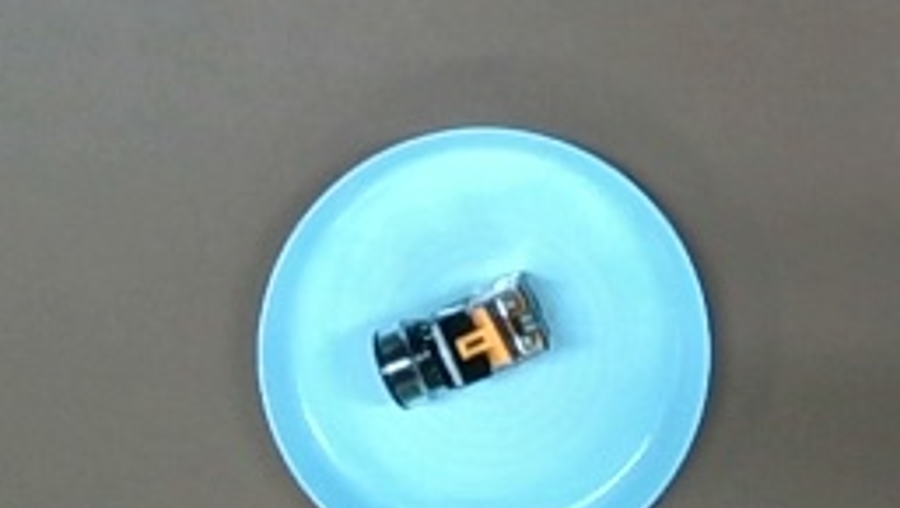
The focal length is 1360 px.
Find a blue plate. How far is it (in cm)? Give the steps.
Location: (520, 471)
Edges: (260, 353), (709, 353)
Apparent span = 709 - 260 = 449 px
Actual span ~ 18.5 cm
Depth = focal length * actual span / apparent span = 1360 * 18.5 / 449 = 56.0 cm
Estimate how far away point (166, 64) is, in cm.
57.4
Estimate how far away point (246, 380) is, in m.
0.575
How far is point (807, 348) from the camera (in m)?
0.576
